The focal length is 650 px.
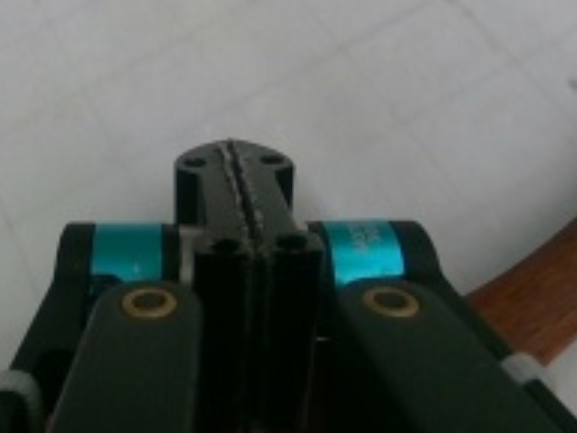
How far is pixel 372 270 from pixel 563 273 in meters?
0.03

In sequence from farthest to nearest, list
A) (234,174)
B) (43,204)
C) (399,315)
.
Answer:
1. (43,204)
2. (234,174)
3. (399,315)

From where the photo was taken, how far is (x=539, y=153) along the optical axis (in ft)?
0.39

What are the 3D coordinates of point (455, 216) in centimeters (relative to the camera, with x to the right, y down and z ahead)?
(2.7, 0.0, 11.5)

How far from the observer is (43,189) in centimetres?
11.7

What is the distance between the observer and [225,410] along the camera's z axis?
3.02 inches

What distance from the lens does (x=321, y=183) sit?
0.12 metres

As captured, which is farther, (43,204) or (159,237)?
(43,204)

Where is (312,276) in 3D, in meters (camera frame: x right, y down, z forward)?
(0.002, 0.006, 0.072)

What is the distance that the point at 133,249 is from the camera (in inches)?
2.92

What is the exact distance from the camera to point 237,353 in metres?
0.07

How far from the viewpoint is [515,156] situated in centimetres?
11.9

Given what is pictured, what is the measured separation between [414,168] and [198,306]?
64 mm

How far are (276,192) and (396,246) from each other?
0.051ft

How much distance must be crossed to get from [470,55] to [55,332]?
0.09 meters

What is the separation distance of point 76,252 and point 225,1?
0.08 meters

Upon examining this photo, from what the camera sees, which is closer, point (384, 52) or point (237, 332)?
point (237, 332)

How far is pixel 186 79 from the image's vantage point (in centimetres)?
12.6

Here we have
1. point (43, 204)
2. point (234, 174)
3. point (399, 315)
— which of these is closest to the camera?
point (399, 315)

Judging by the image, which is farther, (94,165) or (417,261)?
(94,165)

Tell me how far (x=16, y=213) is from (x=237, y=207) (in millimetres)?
57

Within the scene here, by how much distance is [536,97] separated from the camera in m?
0.12

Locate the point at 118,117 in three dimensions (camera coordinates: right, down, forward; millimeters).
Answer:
(-33, -19, 123)
